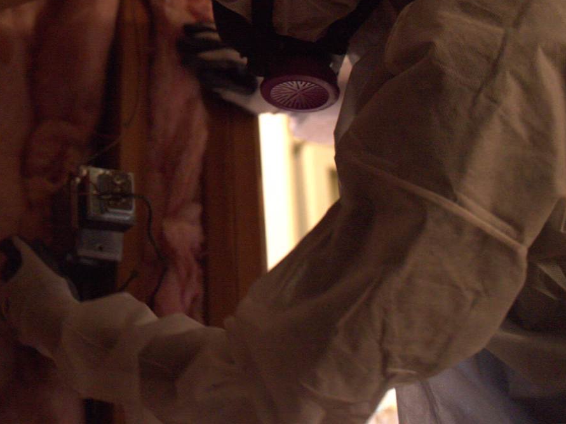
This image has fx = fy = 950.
Of the black glove at (214,61) and the pink respirator filter, which lies nearer to the camera?
A. the pink respirator filter B. the black glove
Answer:
A
Would you say the electrical junction box lies more than 0.5m from where the camera is?
A. Yes B. No
Answer:
A
Is the surface at (11,88) less than 3m from the camera?
A. Yes B. No
Answer:
A
Tell me how far into the scene the surface at (482,95) sits, measured from the camera.
A. 0.821m B. 0.482m C. 0.283m
Answer:
A
Can you tell how far the surface at (468,144) is from the camera?
A. 0.538m B. 0.810m
Answer:
B
What's the spatial distance between the pink respirator filter at (302,86) and the black glove at (214,61)?
A. 0.247m B. 0.151m
Answer:
A
